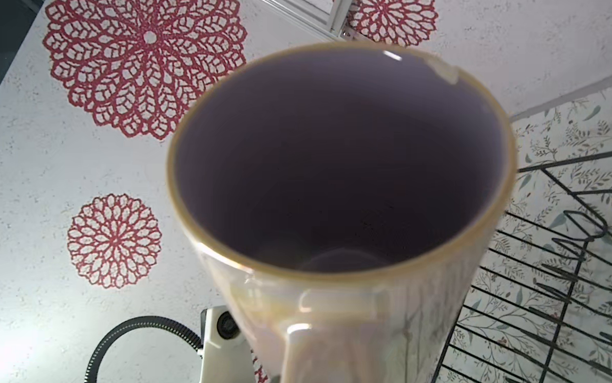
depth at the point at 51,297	67.3 centimeters.
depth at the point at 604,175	44.2 centimeters.
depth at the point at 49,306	67.2 centimeters.
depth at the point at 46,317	67.0 centimeters.
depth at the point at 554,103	61.8 centimeters.
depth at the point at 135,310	68.9 centimeters.
